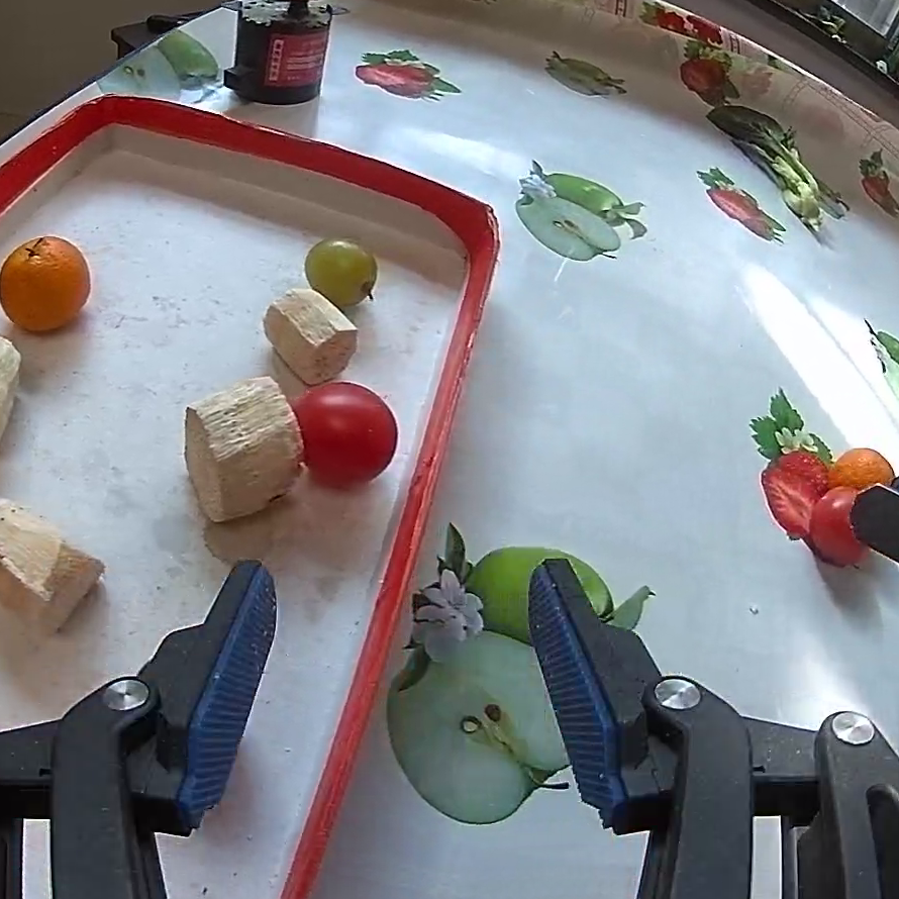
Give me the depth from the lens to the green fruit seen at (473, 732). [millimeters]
159
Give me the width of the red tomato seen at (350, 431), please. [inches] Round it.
1
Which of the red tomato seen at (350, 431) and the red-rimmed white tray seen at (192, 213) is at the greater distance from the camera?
red-rimmed white tray
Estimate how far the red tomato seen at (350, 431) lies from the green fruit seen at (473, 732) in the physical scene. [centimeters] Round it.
9
